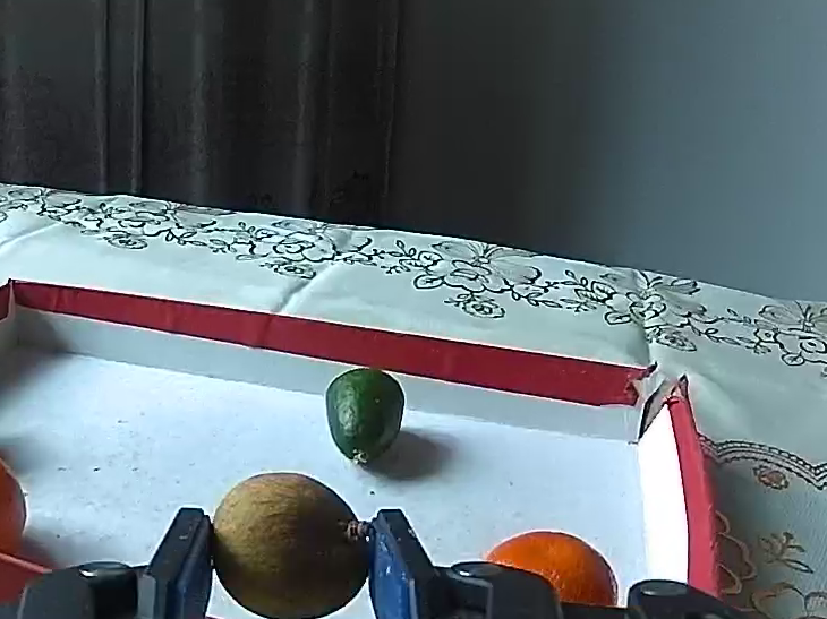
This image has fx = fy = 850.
How wide is the dark green fruit at (363, 397), so I know how far to open the claw? Report lengths in cm. Answer in JSON.
Answer: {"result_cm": 3.0}
Compute the depth of the dark green fruit at (363, 397) in camera coordinates. Report lengths in cm. Answer in JSON.
Answer: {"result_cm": 32.9}
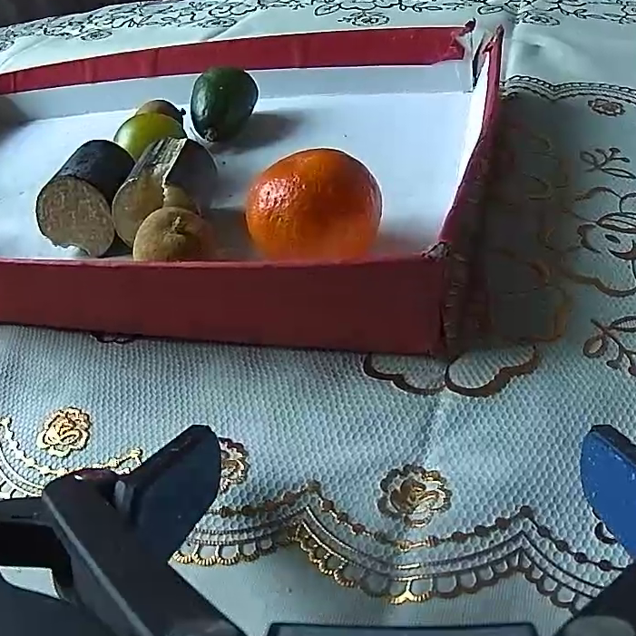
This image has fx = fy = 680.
How wide is the cut green fruit at (224, 96), so I know how far to open the claw? Report lengths in cm. Answer in JSON.
Answer: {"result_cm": 3.0}
Compute the depth of the cut green fruit at (224, 96) in camera coordinates. Report lengths in cm. Answer in JSON.
Answer: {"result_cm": 30.0}
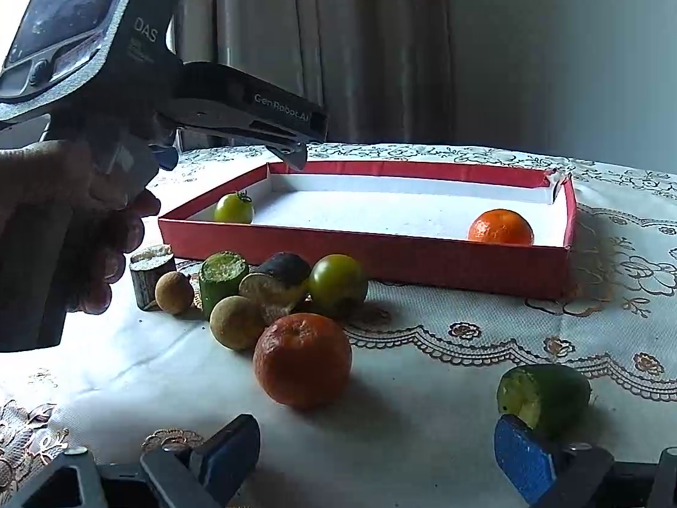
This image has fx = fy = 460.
How wide is the orange at (302, 356), so I know how far to open the claw? Report lengths in cm. Answer in JSON.
Answer: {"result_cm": 4.2}
Compute the depth of the orange at (302, 356) in camera coordinates. Report lengths in cm. Answer in JSON.
Answer: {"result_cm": 18.7}
